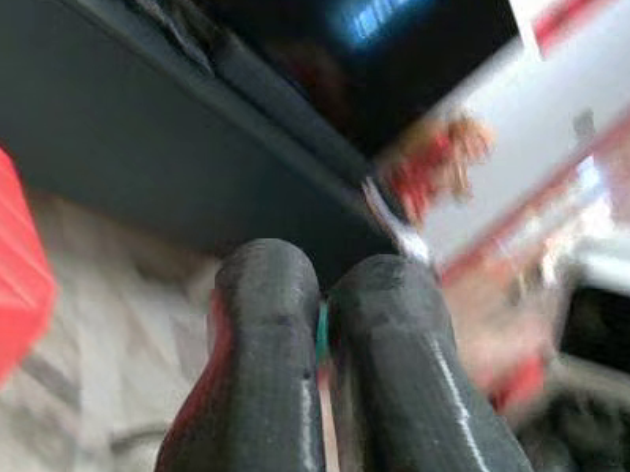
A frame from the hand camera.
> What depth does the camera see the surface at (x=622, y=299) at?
Around 9.0 inches.
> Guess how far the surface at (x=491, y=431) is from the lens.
2.5 inches, roughly.
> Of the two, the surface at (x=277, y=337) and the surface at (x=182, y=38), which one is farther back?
The farther one is the surface at (x=182, y=38).
